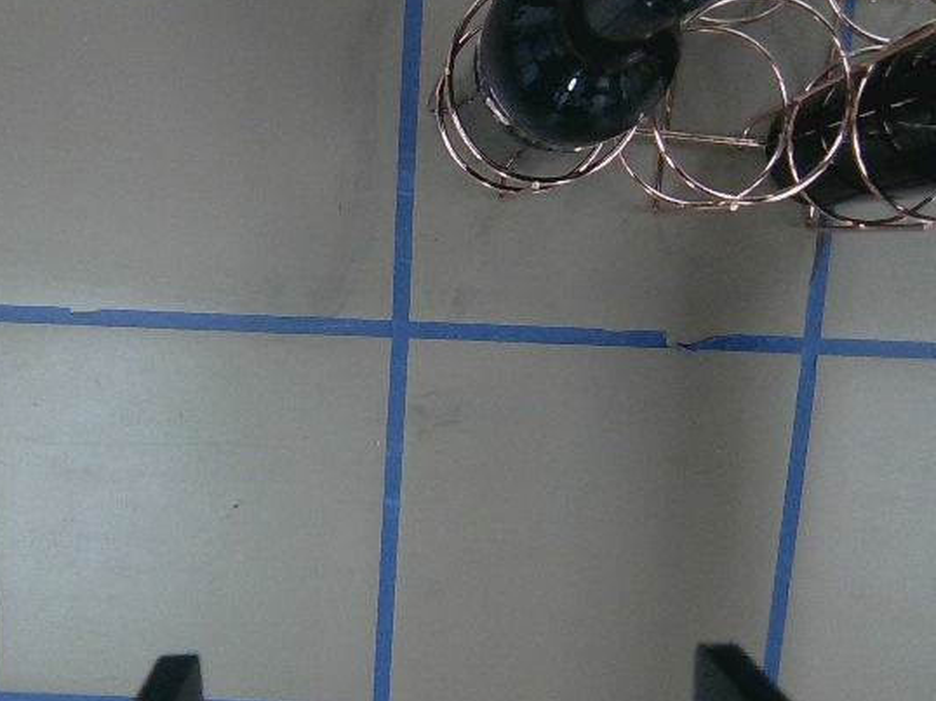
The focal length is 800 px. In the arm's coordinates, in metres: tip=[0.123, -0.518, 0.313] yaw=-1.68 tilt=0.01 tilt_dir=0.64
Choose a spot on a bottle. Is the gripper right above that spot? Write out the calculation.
Bottle: pixel (578, 51)
Going straight down, the gripper lands at: (410, 423)
Error right in the image ~ 0.054 m
Error up in the image ~ 0.154 m
Image right, in the arm's axes = (cos(yaw), sin(yaw)) = (cos(-1.68), sin(-1.68)) = (-0.109, -0.994)
Image up, in the arm's axes = (-sin(yaw), cos(yaw)) = (0.994, -0.109)
Move = error right * image right + error up * image up = 0.054 * (-0.109, -0.994) + 0.154 * (0.994, -0.109) = (0.147, -0.070) m
New position = tip + move = (0.123, -0.518) + (0.147, -0.070) = (0.270, -0.588) m
Distance to move = sqrt(0.147**2 + (-0.070)**2) = 0.163 m
Lined up (within 0.02 m)? 0.163 >= 0.02, so no
